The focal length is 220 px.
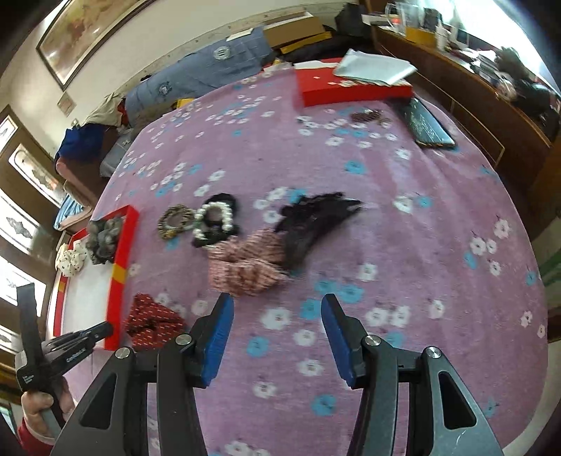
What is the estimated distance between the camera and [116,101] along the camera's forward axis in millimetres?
1295

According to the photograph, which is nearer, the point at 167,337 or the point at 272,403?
the point at 272,403

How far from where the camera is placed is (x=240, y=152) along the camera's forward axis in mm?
344

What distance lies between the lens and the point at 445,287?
0.542 feet

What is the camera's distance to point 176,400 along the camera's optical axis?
1.80 inches

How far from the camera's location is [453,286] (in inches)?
6.38

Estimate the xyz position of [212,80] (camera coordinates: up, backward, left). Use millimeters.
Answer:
(1196, -1217, 478)

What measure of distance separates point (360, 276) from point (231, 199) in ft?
0.629

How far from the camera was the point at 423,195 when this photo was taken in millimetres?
216

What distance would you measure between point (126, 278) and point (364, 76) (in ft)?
1.886

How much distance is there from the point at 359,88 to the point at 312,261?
0.349 m

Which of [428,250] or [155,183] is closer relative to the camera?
[428,250]

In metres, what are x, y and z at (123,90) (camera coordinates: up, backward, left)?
(1.528, -1.335, 1.542)

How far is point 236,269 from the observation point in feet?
0.666

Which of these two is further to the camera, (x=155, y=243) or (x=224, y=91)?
(x=224, y=91)

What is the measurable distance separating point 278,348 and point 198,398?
11.2 cm

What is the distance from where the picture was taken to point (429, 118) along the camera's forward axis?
26.2cm

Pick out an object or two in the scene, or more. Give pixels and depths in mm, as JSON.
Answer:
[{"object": "pink scrunchie", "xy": [245, 262], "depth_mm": 206}, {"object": "dark tablet-like case", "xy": [427, 126], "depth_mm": 257}, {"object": "red box lid", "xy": [350, 87], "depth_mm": 315}]
